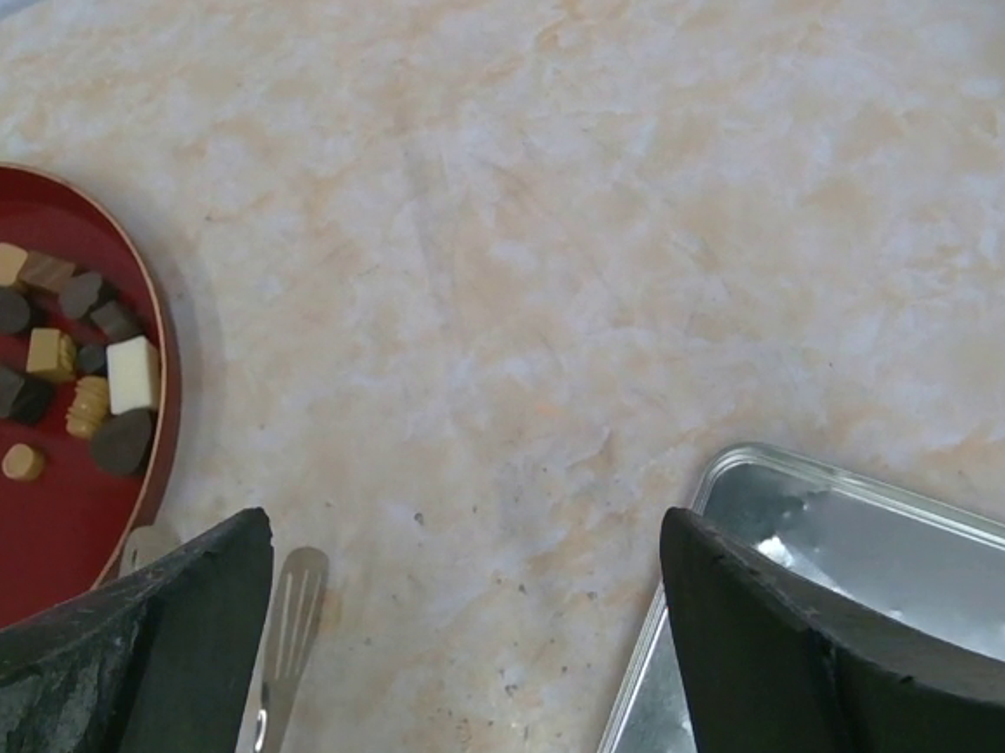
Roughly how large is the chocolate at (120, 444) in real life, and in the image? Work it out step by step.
Actual size ≈ 3.0 cm
Edge pixels: (113, 474), (128, 412)
Size in the image = sqrt((128 - 113)^2 + (474 - 412)^2) = 64 px
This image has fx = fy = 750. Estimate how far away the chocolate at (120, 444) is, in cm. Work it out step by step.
Distance = focal length * actual size / size in the image = 750 * 3.0 / 64 = 35.2 cm
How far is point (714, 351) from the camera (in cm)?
33.5
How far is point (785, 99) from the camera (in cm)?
36.0
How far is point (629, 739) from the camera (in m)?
0.297
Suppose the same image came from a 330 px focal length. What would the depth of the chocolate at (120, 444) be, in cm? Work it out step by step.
Distance = focal length * actual size / size in the image = 330 * 3.0 / 64 = 15.5 cm
